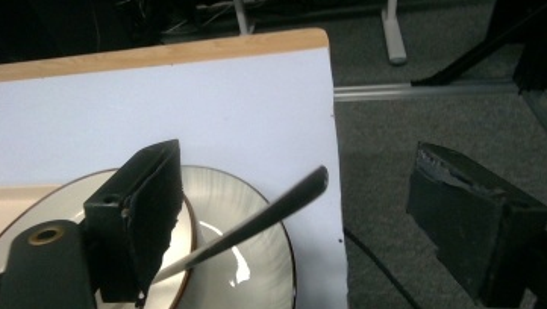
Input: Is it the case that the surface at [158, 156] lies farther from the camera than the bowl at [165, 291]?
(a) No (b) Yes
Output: (a)
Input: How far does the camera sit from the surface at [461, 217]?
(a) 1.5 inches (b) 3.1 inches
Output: (b)
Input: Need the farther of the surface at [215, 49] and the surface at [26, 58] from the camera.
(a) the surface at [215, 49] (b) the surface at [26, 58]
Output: (b)
